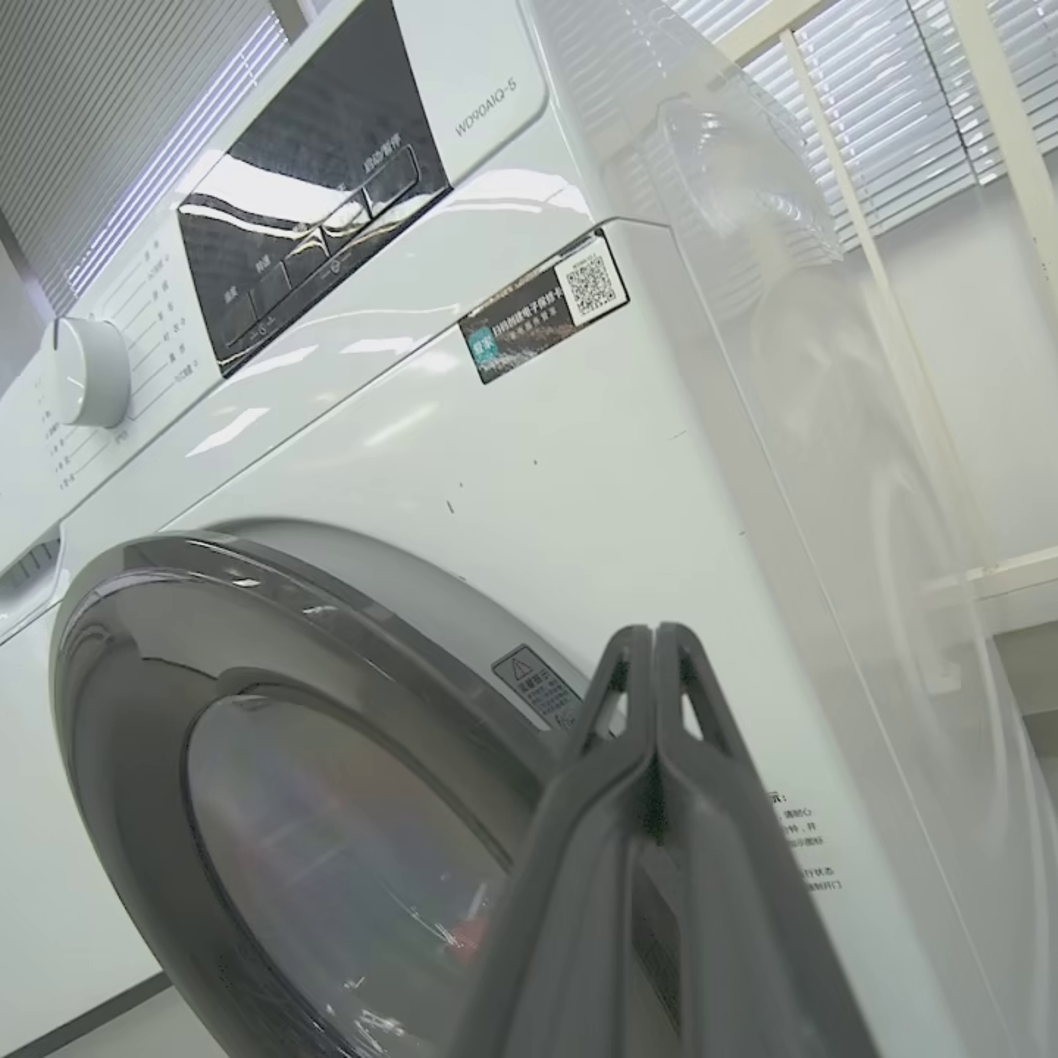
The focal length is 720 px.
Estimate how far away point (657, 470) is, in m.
0.23
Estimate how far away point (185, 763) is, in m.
0.43
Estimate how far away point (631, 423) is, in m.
0.23
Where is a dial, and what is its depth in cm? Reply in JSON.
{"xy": [90, 373], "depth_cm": 34.2}
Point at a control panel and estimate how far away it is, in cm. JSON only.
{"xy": [309, 177], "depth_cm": 28.3}
